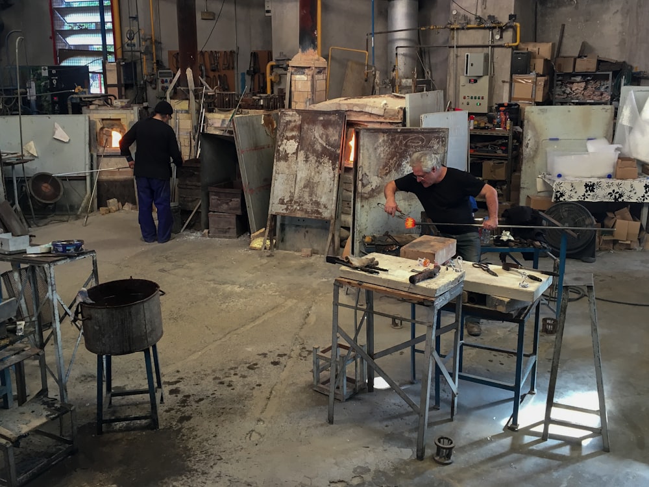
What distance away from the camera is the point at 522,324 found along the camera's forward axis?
12.6 feet

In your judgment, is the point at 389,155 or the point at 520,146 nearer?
the point at 389,155

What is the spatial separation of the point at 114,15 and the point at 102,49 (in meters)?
0.90

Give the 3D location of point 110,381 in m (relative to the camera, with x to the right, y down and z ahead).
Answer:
(-1.42, 0.91, 4.17)

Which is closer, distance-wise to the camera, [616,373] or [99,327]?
[99,327]

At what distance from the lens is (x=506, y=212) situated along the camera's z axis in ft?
18.9

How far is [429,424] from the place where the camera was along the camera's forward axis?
13.0 ft

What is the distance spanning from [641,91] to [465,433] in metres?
5.77

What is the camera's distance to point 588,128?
8.07 m

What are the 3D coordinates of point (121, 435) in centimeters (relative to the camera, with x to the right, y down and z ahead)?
(-123, 116, 383)

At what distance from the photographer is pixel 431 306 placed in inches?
135

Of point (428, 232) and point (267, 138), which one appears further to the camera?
point (267, 138)

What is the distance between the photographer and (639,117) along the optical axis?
25.0ft

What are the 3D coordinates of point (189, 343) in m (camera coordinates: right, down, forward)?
(-1.10, 0.81, 5.15)

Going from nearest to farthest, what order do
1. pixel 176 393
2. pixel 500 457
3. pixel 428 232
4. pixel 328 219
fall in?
pixel 500 457, pixel 176 393, pixel 428 232, pixel 328 219

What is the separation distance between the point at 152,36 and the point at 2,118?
4738 mm

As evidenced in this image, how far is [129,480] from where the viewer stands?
11.1ft

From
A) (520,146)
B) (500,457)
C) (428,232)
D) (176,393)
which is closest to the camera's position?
(500,457)

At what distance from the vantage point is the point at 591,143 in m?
7.71

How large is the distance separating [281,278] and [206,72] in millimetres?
7916

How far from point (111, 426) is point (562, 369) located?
3157mm

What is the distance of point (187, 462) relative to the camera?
3549mm

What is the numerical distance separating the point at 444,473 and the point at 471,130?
6453mm
